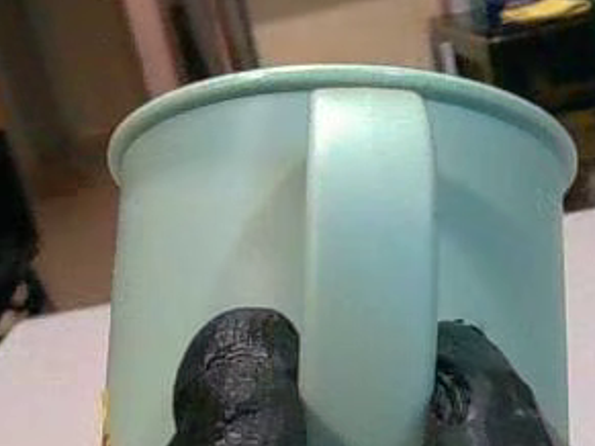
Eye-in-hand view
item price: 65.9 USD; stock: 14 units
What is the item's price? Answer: The item's price is 65.9 USD.
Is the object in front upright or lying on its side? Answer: It is upright, with its rim at the top.
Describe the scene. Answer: A pale green mug fills most of the view, with its handle facing the camera and two black gripper fingertips on either side of the handle. Behind it are a white surface and a blurry indoor background with brownish tones and some dark furniture.
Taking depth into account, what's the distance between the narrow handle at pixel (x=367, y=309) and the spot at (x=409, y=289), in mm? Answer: roughly 5 mm
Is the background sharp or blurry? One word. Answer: Blurry
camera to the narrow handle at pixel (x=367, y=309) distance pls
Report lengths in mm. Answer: roughly 81 mm
